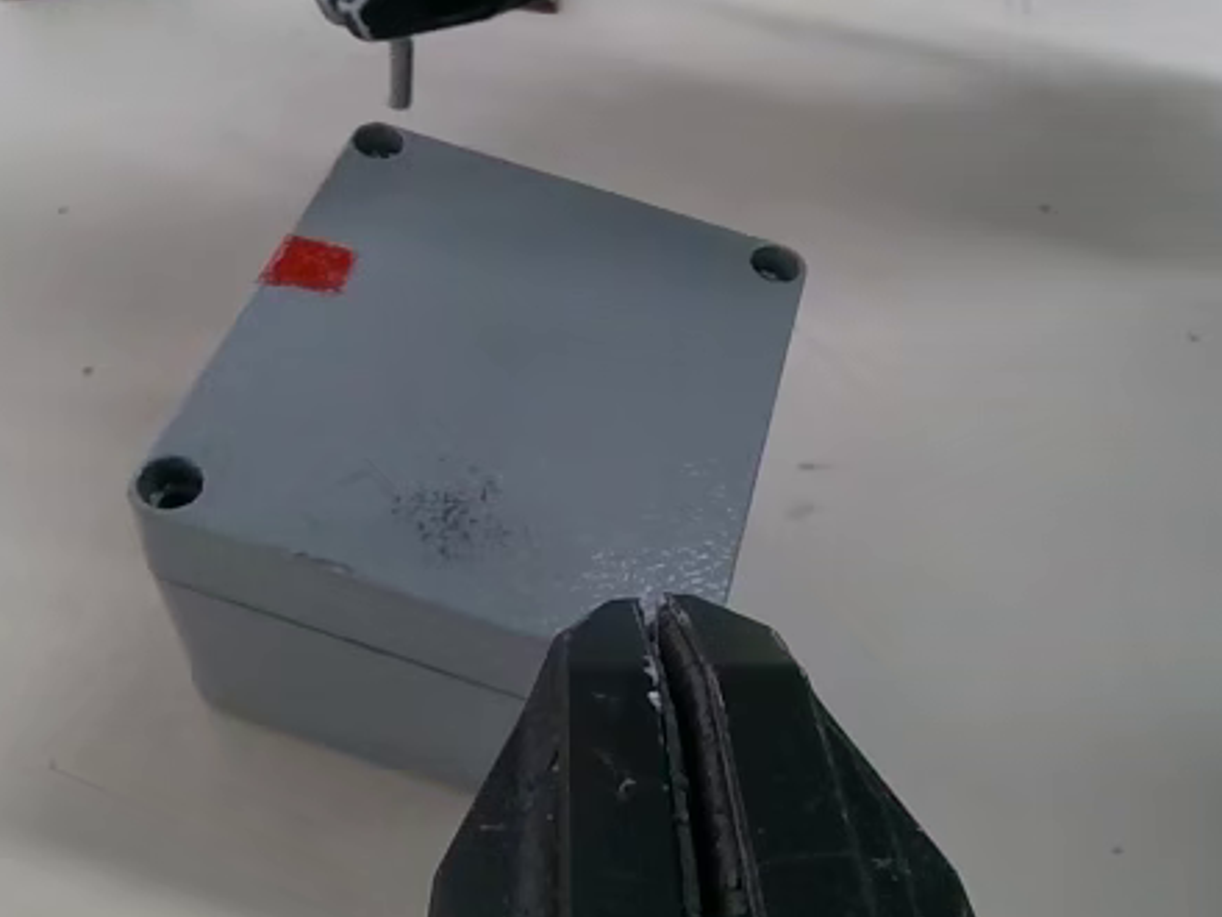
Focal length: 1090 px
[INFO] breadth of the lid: 6.6 cm
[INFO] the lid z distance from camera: 13.6 cm
